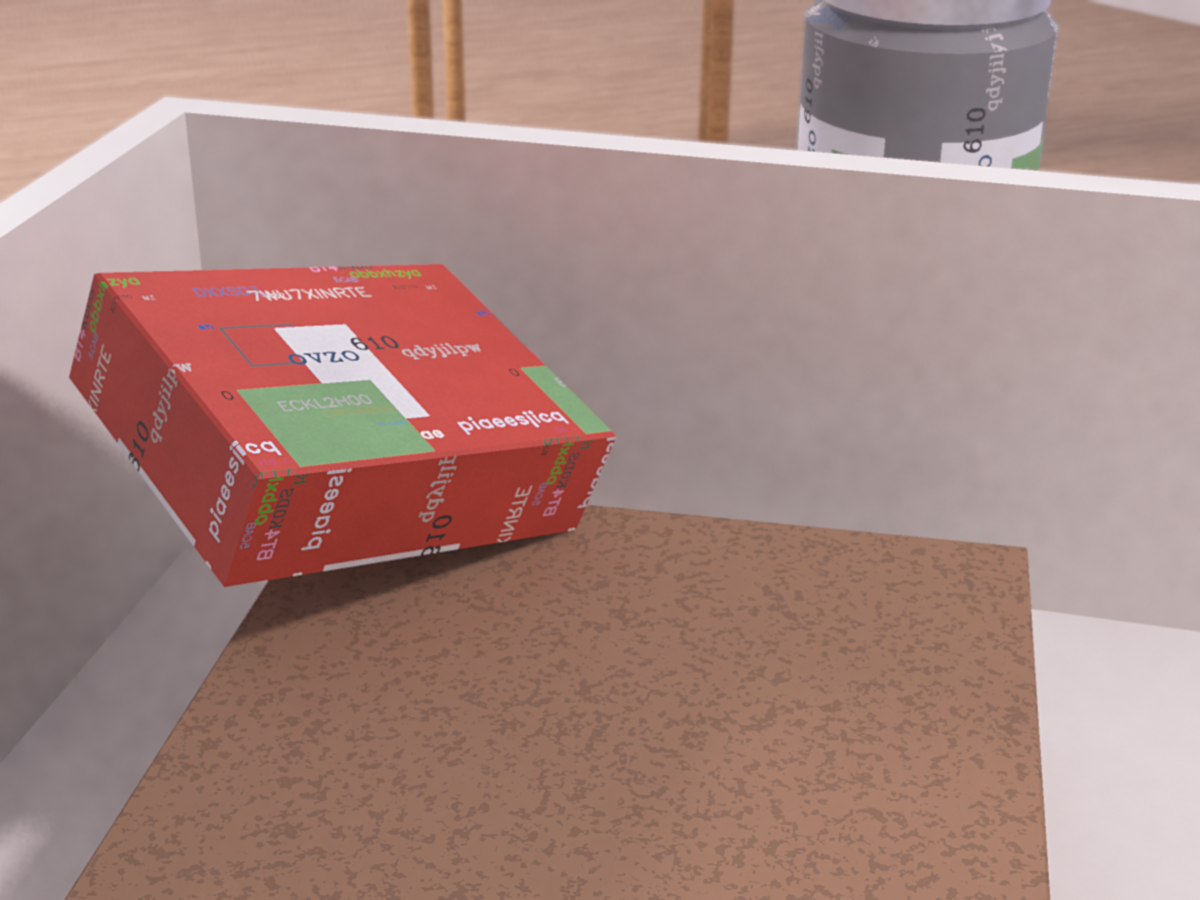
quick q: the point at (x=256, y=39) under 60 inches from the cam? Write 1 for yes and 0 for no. 0
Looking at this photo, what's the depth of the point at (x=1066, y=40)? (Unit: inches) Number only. 133.9
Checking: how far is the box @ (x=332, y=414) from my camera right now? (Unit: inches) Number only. 14.0
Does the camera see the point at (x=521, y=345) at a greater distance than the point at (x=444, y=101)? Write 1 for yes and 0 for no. 0
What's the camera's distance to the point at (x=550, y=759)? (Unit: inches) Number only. 13.0
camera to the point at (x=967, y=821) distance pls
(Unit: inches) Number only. 12.5
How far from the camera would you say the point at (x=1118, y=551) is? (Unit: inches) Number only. 17.9
